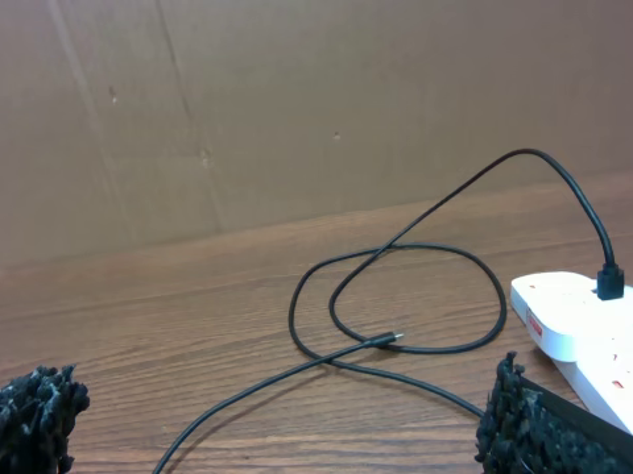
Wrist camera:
Does the TCP fall short of the black plug at (611, 275) after 0.11 m along its heading? Reply YES or NO. YES.
Which way is the black plug at (611, 275) from the gripper, left or right? right
